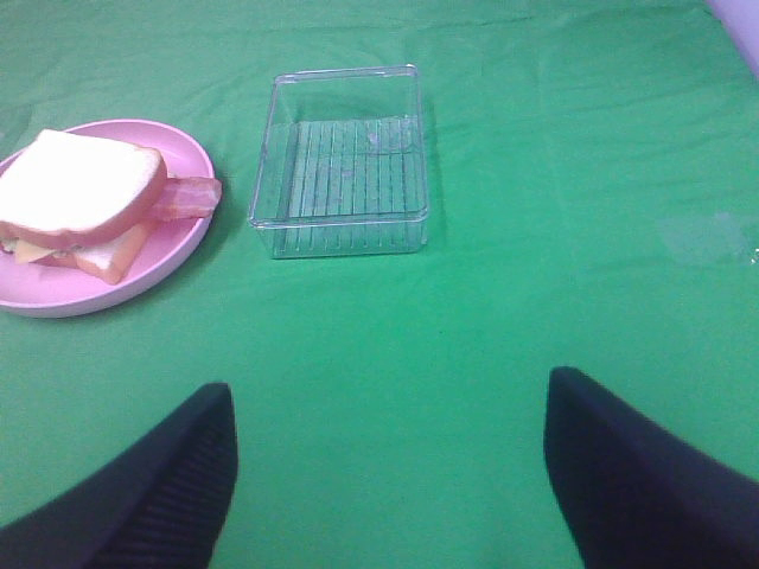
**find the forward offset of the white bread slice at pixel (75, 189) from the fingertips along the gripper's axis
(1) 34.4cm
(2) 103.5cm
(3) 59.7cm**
1

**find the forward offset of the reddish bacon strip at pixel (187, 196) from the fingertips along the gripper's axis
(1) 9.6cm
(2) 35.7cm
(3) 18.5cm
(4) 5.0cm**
2

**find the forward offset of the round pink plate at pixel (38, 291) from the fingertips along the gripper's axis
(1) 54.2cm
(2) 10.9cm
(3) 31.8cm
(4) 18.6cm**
3

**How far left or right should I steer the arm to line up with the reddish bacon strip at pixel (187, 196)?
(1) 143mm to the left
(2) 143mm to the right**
1

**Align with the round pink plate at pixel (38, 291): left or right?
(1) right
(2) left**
2

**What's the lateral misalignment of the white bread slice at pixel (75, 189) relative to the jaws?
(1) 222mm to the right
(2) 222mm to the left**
2

